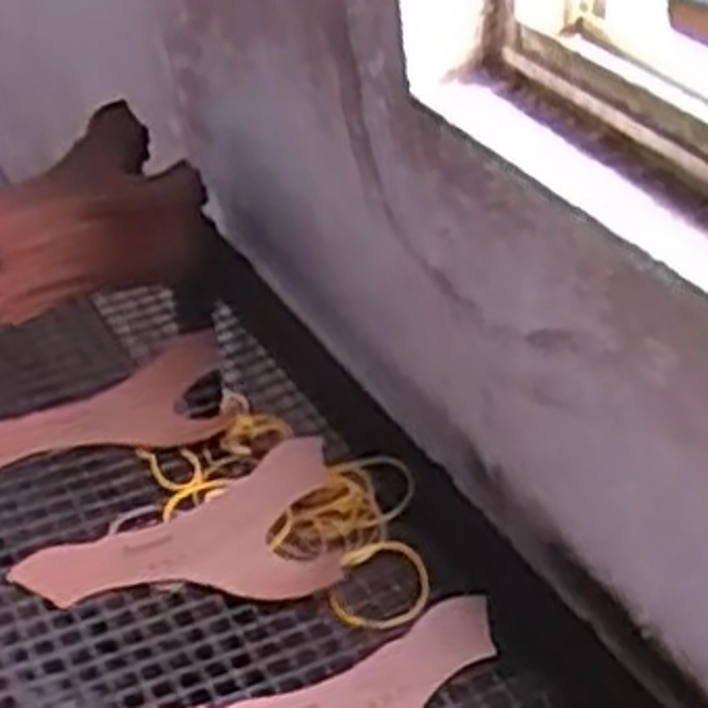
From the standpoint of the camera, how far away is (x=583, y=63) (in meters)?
0.824

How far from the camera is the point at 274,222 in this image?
120.5 cm

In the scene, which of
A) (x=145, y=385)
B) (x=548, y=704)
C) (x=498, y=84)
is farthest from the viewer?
(x=145, y=385)

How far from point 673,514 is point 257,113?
1.860 ft

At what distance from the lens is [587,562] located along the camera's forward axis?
852mm

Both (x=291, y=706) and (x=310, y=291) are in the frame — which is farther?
(x=310, y=291)

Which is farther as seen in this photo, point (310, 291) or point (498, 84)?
point (310, 291)

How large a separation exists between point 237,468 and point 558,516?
0.236 m

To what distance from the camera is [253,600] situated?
86.2 cm

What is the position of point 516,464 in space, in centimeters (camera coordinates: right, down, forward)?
(10.6, 7.3, 89.0)

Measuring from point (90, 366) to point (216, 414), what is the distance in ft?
0.442

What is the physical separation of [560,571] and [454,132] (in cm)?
28.2

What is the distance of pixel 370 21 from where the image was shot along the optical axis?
2.937 feet

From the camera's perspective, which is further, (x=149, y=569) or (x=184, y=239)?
(x=184, y=239)

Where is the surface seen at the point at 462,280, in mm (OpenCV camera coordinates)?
(71, -47, 896)

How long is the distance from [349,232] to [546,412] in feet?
0.925

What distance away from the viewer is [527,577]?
2.803 ft

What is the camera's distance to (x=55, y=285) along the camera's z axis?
1.114 metres

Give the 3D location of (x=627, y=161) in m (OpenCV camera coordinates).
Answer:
(0.155, -0.108, 0.789)

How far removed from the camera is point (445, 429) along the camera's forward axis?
0.948 metres

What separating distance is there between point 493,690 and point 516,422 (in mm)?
183

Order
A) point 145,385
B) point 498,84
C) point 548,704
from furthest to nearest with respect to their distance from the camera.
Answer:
point 145,385, point 498,84, point 548,704

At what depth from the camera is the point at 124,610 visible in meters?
0.847
